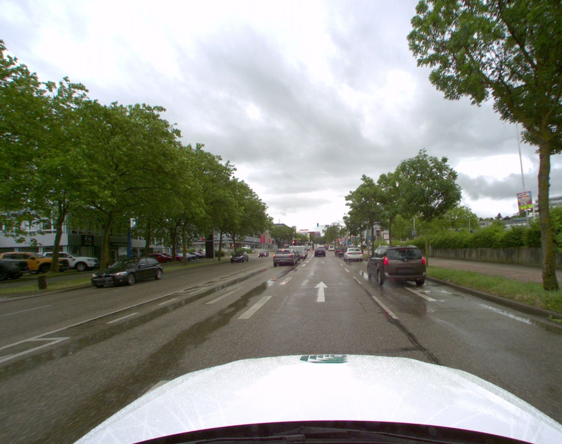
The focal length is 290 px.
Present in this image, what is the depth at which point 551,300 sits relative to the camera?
221 inches

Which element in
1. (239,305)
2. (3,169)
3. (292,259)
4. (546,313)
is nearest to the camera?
(546,313)

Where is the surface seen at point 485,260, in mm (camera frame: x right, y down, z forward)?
(14414, 2625, 18324)

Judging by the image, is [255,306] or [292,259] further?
[292,259]

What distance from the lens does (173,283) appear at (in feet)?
50.7

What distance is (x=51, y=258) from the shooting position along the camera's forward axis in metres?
24.9

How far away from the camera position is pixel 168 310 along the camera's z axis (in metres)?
7.93

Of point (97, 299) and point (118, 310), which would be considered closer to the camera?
point (118, 310)

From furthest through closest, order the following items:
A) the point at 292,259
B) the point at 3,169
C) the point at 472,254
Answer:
the point at 292,259
the point at 472,254
the point at 3,169

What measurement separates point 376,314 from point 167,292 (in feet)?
26.8

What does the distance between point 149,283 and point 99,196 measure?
488cm

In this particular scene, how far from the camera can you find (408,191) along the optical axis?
50.5ft

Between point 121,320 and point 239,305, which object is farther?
point 239,305

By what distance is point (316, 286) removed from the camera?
1114 cm

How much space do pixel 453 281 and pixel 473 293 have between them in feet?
6.87

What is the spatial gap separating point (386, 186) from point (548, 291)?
64.6ft

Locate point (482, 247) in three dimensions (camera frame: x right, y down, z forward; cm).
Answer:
(1455, 179, 1888)

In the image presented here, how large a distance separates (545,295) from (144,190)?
2402cm

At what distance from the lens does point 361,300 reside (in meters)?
7.90

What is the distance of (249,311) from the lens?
23.0 feet

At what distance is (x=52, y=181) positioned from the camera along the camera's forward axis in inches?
591

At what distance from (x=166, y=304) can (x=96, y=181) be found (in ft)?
35.6

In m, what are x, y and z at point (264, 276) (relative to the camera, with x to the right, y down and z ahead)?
(-0.85, 3.05, 16.40)
